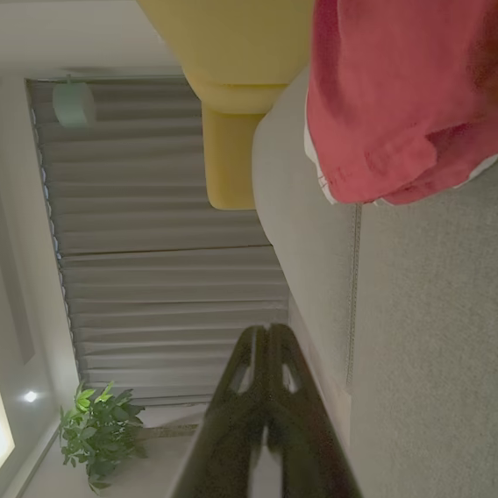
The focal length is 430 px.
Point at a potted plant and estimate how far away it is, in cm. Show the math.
Pixel: (100, 423)
Opposite edges: (74, 397), (124, 460)
Apparent span = √((124 − 74)² + (460 − 397)²) = 80 px
Physical span ≈ 72.0 cm
Depth = focal length × physical span / apparent span = 430 × 72.0 / 80 = 387.0 cm
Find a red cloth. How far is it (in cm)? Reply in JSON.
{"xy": [462, 35], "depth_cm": 11.4}
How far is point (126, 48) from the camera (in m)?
2.356
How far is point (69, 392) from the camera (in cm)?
408.8
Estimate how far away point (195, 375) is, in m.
4.246
